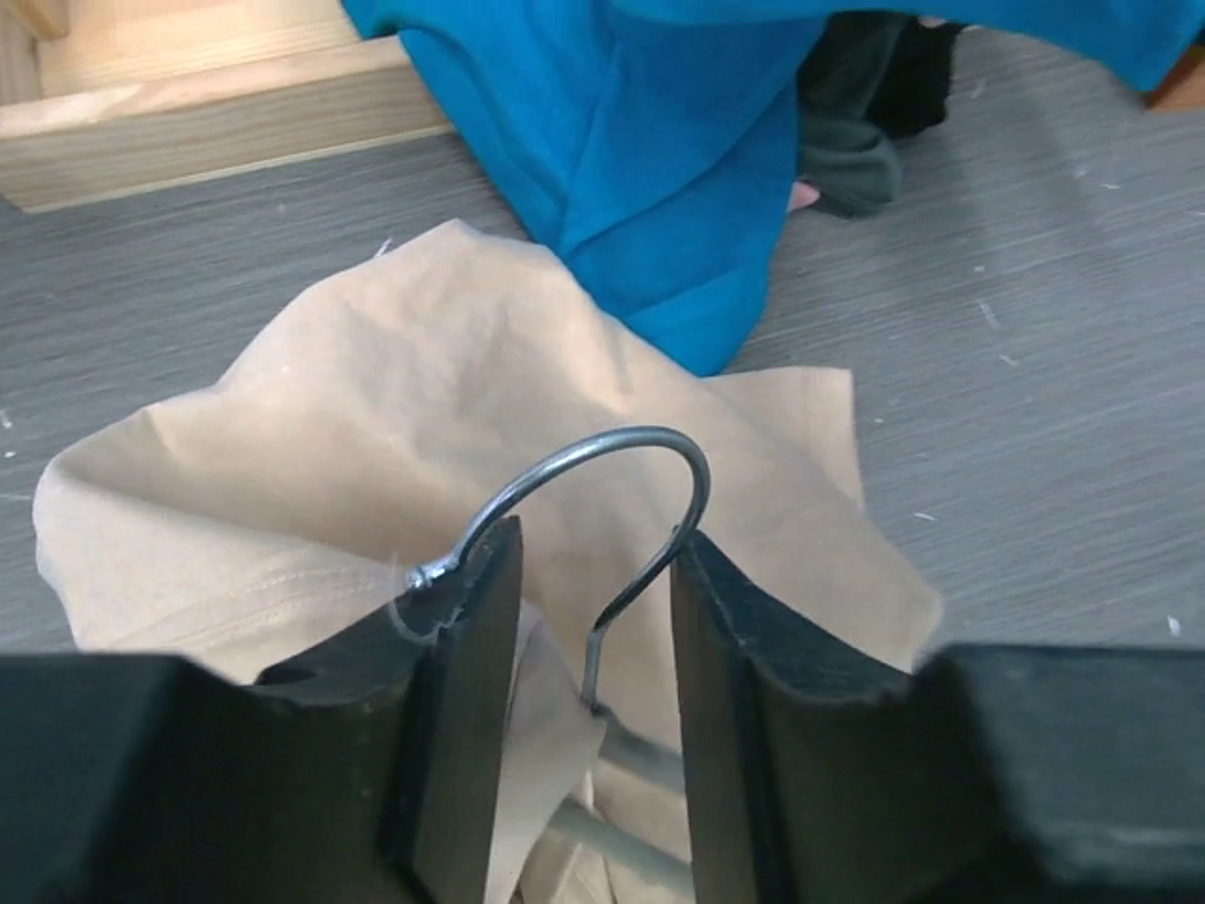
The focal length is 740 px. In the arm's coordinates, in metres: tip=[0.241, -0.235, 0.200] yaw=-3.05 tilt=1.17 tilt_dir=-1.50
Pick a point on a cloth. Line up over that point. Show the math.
Cloth: at (273, 560)
Spot straight below the gripper: (580, 587)
Gap right in the picture ≈ -0.081 m
Gap up in the picture ≈ 0.001 m
Picture right, in the arm's axes = (cos(yaw), sin(yaw)) = (cos(-3.05), sin(-3.05)) = (-0.996, -0.091)
Picture up, in the arm's axes = (-sin(yaw), cos(yaw)) = (0.091, -0.996)
Move = gap right · picture right + gap up · picture up = -0.081 · (-0.996, -0.091) + 0.001 · (0.091, -0.996) = (0.081, 0.006) m
Goal = tip + move = (0.241, -0.235) + (0.081, 0.006) = (0.322, -0.229) m
Length of the move = √(0.081² + 0.006²) = 0.081 m
Lined up already (within 0.02 m)? 0.081 ≥ 0.02, so no
